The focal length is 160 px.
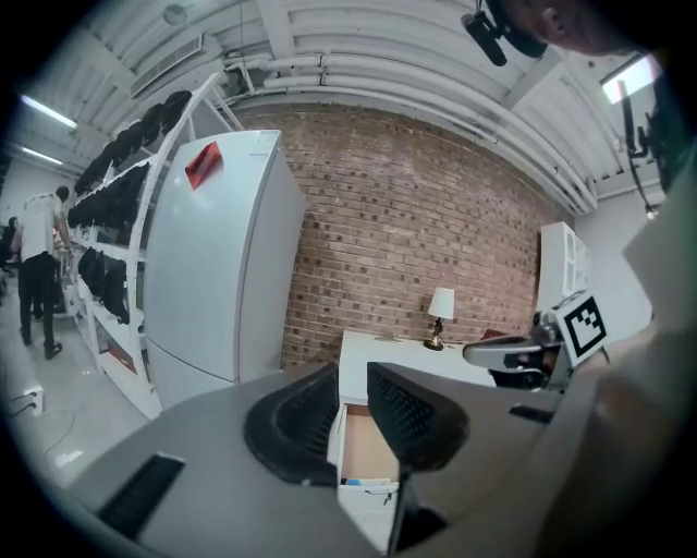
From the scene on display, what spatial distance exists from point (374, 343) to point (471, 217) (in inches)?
46.01

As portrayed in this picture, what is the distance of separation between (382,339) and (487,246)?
1080 mm

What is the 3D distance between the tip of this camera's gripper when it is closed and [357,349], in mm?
740

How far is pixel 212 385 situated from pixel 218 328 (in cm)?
23.5

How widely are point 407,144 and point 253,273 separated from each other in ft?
4.595

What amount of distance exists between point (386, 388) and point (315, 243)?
102.3 cm

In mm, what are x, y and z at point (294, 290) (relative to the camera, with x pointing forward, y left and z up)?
(1032, 369, -83)

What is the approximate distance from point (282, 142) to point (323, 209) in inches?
28.34

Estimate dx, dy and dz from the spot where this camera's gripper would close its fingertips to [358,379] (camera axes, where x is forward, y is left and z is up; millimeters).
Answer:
(413, -19, -308)

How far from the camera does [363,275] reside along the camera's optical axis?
3.417 ft

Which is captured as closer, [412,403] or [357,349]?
[412,403]

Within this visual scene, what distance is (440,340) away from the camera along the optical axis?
3.462ft

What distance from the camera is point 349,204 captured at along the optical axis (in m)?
1.036

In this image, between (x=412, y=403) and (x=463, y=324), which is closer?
(x=412, y=403)

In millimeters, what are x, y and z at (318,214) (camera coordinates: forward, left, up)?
(1033, 216, 422)

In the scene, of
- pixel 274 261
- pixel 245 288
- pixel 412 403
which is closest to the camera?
pixel 412 403

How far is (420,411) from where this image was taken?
0.056 m

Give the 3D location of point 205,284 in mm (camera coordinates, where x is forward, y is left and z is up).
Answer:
(412, 456, -23)

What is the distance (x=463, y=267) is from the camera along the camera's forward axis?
1.056 meters

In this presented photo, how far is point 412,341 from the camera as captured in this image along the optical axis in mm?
1007

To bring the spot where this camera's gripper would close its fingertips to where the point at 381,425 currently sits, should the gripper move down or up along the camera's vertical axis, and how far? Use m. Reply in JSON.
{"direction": "down", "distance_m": 0.042}

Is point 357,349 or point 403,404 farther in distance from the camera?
point 357,349

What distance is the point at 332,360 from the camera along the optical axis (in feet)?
3.417

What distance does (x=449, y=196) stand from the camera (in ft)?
3.445

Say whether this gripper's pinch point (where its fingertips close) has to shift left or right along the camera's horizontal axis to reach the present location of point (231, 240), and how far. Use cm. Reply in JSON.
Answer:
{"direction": "left", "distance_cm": 36.1}

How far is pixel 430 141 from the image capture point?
1045 millimetres

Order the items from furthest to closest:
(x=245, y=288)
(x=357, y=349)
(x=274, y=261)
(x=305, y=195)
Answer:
(x=305, y=195)
(x=357, y=349)
(x=274, y=261)
(x=245, y=288)
